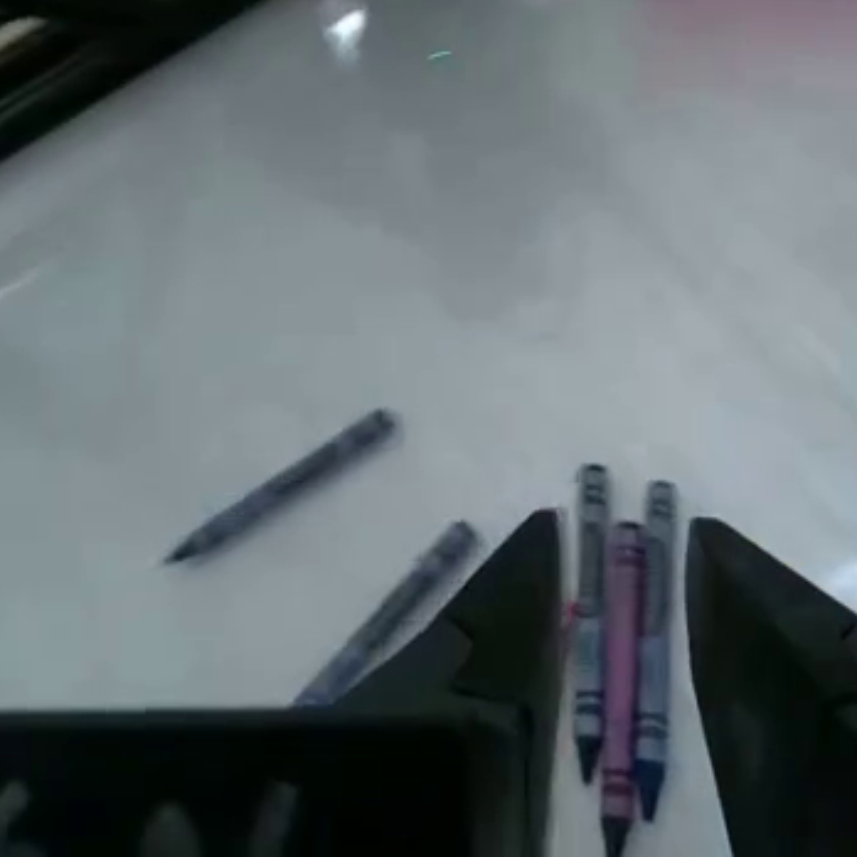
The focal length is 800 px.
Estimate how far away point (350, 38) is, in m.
0.42
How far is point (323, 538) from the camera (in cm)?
27.3
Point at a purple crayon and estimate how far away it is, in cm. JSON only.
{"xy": [624, 577], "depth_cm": 23.4}
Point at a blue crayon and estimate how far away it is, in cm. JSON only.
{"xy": [373, 429], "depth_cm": 28.5}
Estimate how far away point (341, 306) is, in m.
0.33
